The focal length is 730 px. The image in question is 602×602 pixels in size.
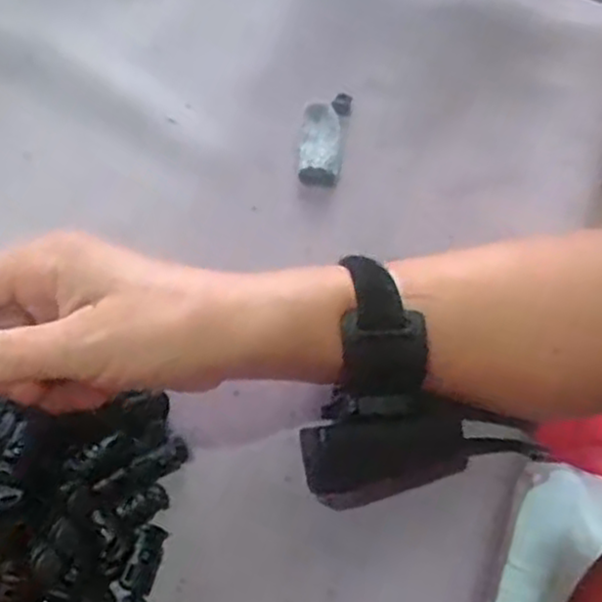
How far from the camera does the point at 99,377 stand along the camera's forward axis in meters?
0.281

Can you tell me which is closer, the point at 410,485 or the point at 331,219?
the point at 410,485

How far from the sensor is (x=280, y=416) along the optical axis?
0.372 metres

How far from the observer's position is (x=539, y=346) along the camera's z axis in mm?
329

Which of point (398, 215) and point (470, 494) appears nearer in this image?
point (470, 494)

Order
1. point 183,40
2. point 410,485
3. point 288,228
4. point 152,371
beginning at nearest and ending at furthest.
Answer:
point 152,371 → point 410,485 → point 288,228 → point 183,40

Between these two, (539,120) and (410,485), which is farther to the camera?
(539,120)

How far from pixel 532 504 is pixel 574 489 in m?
0.032

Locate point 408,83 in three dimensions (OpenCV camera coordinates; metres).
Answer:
(0.071, -0.143, 0.465)

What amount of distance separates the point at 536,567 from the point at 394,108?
0.276 m

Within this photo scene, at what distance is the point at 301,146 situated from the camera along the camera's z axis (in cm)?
44.1

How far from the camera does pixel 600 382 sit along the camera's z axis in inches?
13.61

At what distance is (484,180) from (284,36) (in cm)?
16.8

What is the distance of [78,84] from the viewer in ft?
1.461

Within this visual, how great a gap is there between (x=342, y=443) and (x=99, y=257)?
13.6 centimetres

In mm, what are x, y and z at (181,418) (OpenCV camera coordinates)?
(-59, 57, 365)

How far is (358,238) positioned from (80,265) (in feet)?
0.620

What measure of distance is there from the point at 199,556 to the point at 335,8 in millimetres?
358

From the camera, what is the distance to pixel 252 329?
0.296 meters

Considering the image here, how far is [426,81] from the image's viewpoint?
0.464m

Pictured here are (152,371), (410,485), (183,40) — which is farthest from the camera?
(183,40)

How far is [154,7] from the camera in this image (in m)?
0.489

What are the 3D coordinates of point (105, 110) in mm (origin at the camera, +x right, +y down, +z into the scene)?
(-121, -118, 439)
